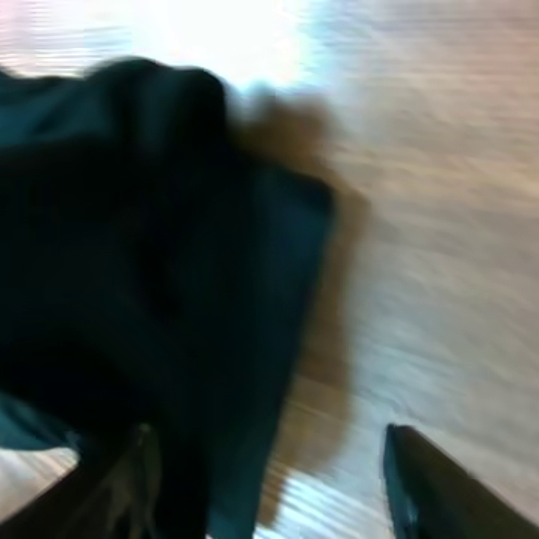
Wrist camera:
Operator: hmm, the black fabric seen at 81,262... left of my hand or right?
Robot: Going by the photo, left.
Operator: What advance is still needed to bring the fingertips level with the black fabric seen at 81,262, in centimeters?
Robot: Approximately 6.8 cm.
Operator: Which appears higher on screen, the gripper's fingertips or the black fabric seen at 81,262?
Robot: The black fabric seen at 81,262 is higher in the 2D image.
